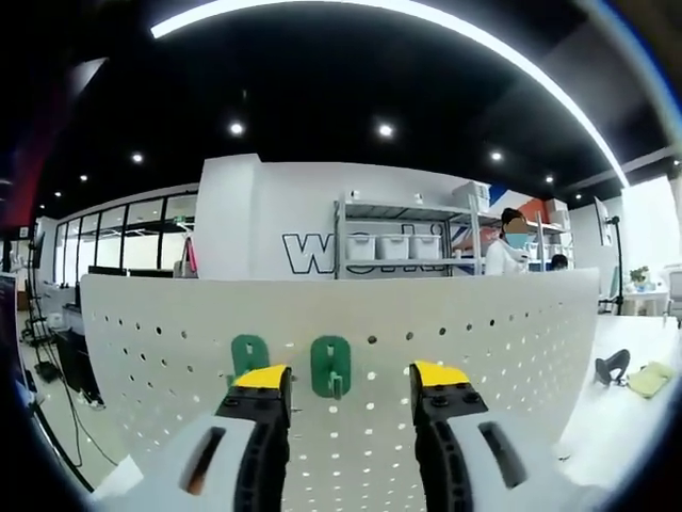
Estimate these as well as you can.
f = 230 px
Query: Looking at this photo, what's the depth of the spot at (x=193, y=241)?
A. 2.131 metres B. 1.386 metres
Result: A
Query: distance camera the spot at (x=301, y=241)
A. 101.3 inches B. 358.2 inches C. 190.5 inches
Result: A
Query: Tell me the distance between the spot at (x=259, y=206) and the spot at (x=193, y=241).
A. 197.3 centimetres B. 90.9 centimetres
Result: B
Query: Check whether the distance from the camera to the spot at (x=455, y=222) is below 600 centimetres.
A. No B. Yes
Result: B
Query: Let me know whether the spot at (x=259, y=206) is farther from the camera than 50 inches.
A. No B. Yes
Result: B
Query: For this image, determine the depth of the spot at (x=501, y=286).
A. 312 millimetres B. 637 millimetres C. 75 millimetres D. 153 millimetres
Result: D
